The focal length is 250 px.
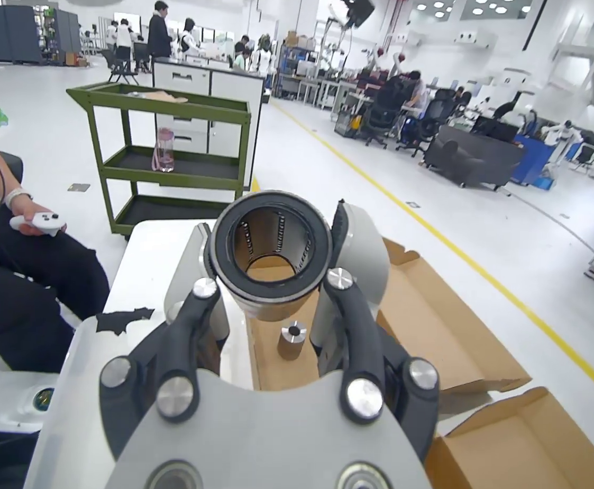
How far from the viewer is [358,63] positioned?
511.6cm

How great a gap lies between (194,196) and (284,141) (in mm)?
1833

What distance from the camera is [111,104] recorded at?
33.90 inches

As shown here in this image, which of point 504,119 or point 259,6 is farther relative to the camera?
point 259,6

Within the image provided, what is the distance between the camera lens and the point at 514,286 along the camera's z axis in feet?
5.49

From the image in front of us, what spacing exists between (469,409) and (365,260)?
441 mm

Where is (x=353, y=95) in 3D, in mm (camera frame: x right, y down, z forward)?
(898, -2406, 3906)

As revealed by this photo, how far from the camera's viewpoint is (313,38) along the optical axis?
488.0 centimetres

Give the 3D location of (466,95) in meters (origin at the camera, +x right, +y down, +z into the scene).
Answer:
(2.342, -2.044, 3.321)

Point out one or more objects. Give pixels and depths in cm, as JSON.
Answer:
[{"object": "cart", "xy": [174, 109], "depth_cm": 92.0}]

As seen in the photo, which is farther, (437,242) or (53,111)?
(53,111)

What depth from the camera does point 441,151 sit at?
3121mm

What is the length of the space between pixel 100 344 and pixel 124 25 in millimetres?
6265

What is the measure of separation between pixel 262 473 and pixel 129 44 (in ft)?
19.94

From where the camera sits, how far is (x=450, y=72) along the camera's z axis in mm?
4866

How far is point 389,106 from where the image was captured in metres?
3.72

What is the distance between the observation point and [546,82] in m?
3.65

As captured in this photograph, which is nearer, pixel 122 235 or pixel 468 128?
pixel 122 235
